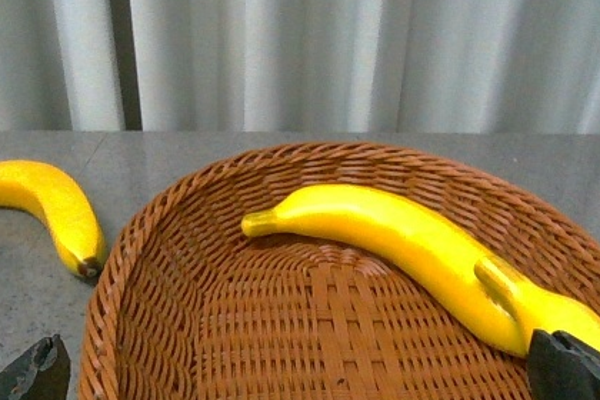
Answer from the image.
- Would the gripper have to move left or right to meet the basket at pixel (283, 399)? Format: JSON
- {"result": "right"}
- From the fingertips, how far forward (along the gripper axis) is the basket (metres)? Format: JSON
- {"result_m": 0.120}
